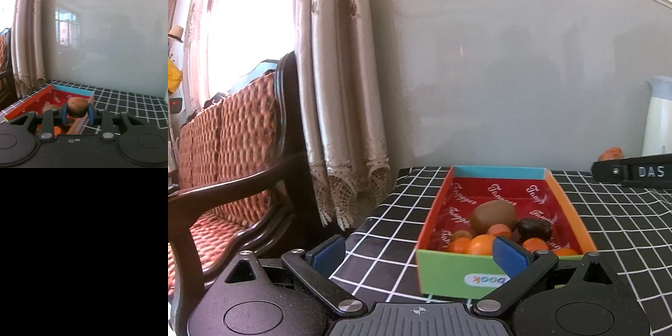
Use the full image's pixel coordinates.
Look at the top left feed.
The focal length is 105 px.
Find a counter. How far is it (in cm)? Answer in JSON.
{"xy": [129, 106], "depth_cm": 34.3}
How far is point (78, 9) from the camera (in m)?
0.45
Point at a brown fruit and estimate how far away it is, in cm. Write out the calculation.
Pixel: (77, 107)
Opposite edges: (77, 96), (77, 118)
Size in the image = 118 - 96 = 22 px
Real size ≈ 2.6 cm
Distance from the camera = focal length × real size / size in the image = 105 × 2.6 / 22 = 12.4 cm
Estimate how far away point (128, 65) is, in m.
0.43
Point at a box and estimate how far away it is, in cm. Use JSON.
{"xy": [71, 89], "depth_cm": 36.8}
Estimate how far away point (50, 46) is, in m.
0.58
